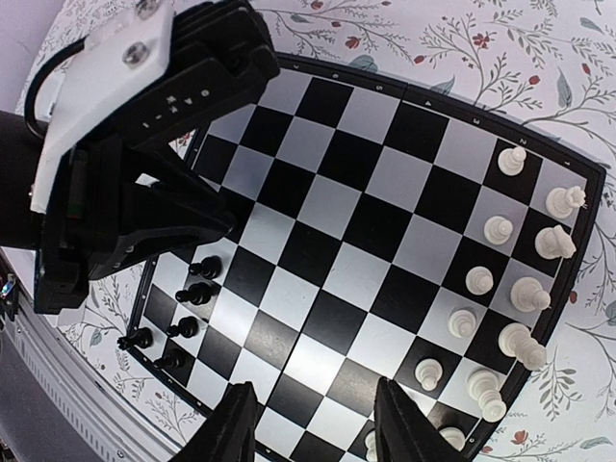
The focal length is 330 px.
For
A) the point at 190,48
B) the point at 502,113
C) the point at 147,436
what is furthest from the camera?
the point at 147,436

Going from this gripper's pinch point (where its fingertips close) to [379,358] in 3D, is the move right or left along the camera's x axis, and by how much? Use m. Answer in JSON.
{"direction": "right", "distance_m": 0.040}

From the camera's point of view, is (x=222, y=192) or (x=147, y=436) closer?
(x=222, y=192)

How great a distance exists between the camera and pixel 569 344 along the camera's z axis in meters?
0.16

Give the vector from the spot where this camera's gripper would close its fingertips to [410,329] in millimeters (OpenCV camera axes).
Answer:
(57, 5, 84)

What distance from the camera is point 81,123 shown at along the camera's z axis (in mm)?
70

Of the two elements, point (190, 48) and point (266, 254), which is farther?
point (266, 254)

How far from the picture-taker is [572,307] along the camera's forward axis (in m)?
0.16

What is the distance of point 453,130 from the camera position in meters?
0.18

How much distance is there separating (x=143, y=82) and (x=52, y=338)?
431 millimetres

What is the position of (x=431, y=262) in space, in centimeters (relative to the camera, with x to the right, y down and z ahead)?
(6.9, 1.9, 17.7)

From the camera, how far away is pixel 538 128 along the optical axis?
0.17 meters

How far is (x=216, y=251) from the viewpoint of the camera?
0.22 m

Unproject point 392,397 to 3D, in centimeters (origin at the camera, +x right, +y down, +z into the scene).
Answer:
(2.3, 4.6, 8.0)

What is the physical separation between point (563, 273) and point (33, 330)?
59.5 cm

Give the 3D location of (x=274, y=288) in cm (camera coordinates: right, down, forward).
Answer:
(-2.2, 3.8, 20.7)

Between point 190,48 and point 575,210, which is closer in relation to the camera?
point 190,48

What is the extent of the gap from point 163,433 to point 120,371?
0.250ft

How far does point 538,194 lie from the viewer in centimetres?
15.8

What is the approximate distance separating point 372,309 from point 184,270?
138 mm

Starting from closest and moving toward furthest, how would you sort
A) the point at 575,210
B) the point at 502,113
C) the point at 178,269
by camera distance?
the point at 575,210 < the point at 502,113 < the point at 178,269

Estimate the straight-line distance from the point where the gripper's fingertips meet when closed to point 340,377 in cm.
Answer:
10.5

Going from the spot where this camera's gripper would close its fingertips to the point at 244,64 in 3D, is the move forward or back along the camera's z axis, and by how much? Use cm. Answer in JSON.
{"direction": "back", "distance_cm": 1.7}

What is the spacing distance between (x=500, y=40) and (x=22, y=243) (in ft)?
0.99

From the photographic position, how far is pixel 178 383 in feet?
0.75

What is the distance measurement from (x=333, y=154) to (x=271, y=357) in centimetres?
13.7

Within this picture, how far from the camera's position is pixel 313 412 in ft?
0.63
